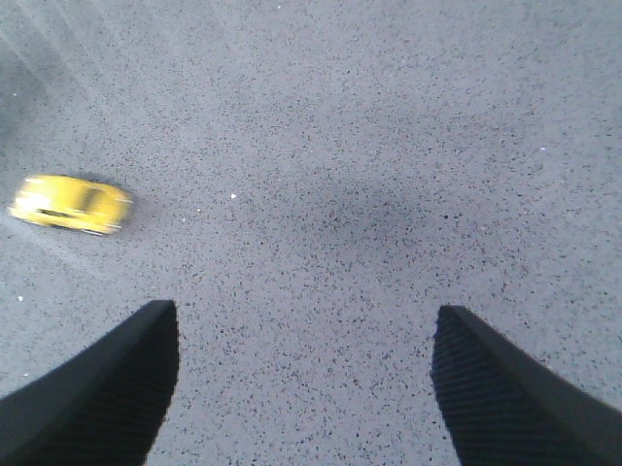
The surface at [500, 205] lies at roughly 39.4 cm from the camera.
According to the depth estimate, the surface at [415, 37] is 48.6 cm from the camera.
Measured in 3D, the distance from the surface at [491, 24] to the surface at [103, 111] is 40.8 cm.
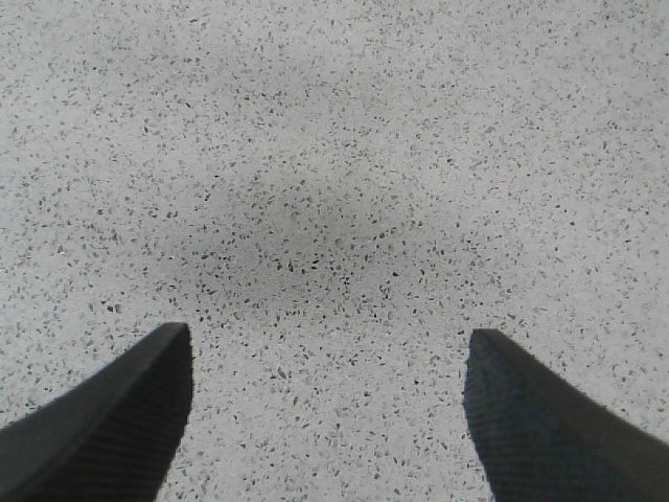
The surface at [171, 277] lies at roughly 24.8 cm from the camera.
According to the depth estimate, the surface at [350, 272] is 25.3 cm from the camera.
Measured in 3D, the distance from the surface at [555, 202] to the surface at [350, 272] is 11.4 cm.
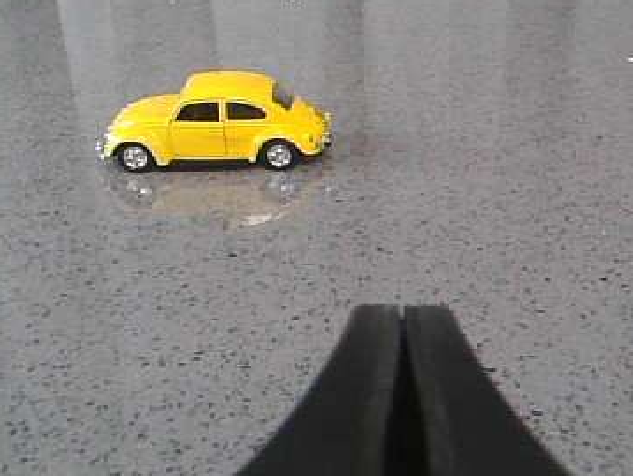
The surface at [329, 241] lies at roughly 36.6 cm from the camera.
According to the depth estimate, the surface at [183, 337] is 31.6 cm from the camera.
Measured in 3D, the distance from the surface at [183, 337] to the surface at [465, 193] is 15.1 cm.
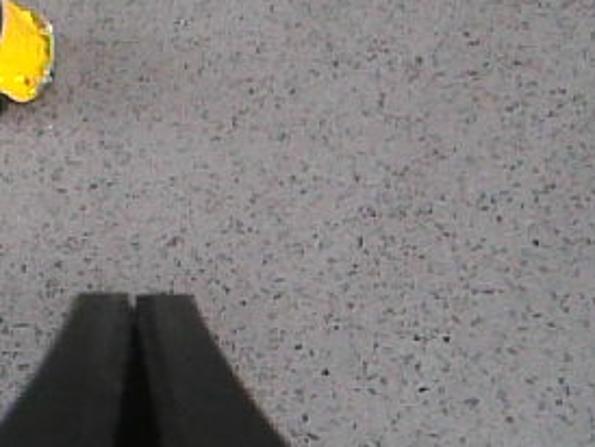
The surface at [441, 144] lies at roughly 39.9 cm from the camera.
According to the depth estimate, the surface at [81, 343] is 9.9 cm from the camera.
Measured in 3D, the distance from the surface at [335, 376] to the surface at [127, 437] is 24.3 cm.
